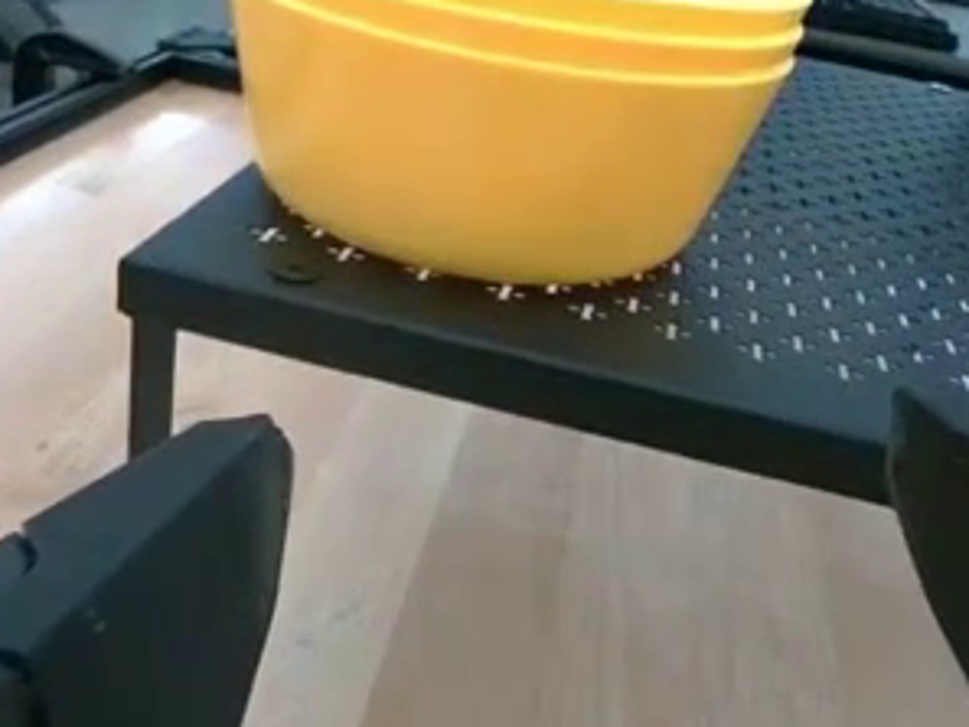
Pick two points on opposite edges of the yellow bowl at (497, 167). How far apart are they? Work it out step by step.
True size ≈ 9.7 cm
Opposite edges: (246, 97), (718, 185)
Size in the image = √((718 - 246)² + (185 - 97)²) = 480 px
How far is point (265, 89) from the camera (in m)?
0.205
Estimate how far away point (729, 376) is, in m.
0.190
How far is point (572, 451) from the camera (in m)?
0.436
